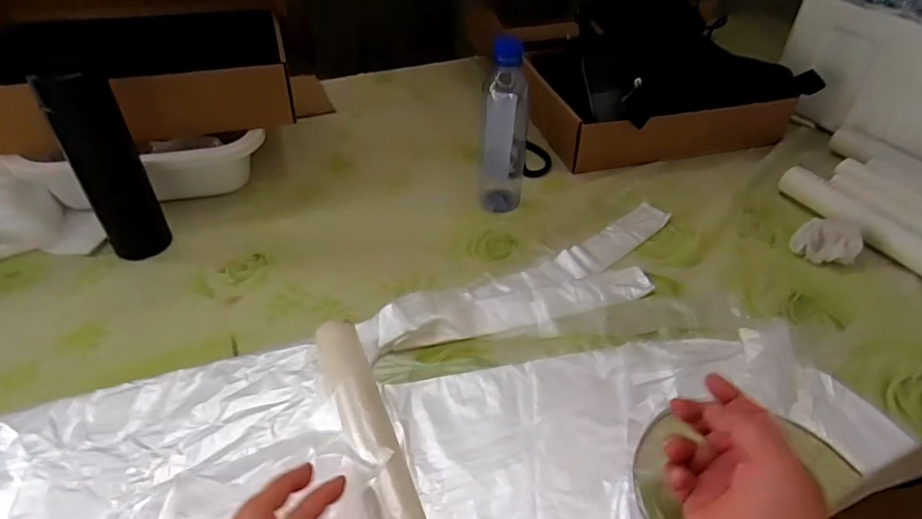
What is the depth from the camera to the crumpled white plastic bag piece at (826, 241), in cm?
64.1
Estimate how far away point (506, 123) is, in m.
0.65
